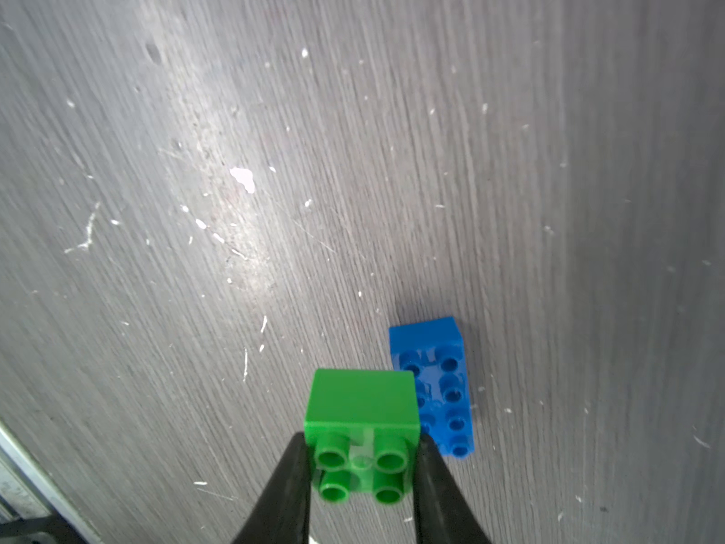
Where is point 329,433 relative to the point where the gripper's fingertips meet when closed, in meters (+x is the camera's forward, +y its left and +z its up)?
(-0.009, 0.013, 0.009)

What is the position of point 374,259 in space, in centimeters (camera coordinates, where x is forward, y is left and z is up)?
(13.9, -0.6, 0.5)

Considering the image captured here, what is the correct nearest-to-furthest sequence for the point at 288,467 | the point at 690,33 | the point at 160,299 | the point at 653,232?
the point at 288,467
the point at 690,33
the point at 653,232
the point at 160,299

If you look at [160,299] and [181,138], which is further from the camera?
[160,299]

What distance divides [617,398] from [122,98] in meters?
0.264

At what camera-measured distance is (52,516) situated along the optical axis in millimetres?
221

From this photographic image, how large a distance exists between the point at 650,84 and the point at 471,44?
6.7cm

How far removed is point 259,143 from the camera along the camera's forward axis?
0.124 metres

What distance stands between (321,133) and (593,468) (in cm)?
22.7

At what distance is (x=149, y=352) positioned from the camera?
0.543 ft

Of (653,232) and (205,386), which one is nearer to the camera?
(653,232)

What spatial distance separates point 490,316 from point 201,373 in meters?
0.154

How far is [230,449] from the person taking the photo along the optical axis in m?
0.187

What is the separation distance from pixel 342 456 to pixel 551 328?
0.383 ft

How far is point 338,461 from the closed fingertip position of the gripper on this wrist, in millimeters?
13

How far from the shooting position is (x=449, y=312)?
0.145m

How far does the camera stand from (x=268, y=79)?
116 millimetres

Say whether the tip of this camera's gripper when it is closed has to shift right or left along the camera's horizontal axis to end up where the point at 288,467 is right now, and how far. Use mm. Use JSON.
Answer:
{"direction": "left", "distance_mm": 23}

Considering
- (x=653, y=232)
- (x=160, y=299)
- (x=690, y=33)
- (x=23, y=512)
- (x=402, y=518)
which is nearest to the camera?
(x=690, y=33)

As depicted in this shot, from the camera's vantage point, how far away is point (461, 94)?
0.372ft

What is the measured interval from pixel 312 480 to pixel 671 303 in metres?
0.170

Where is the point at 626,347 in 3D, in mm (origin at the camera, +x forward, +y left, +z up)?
(145, -131, -34)

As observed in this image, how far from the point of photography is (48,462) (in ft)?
0.661

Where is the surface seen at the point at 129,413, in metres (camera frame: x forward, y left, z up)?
(0.182, 0.136, -0.077)

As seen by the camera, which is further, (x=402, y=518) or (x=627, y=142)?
(x=402, y=518)

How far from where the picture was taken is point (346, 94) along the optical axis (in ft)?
0.381

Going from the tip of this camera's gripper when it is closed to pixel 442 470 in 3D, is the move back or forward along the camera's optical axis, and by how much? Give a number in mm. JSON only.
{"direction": "back", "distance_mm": 20}
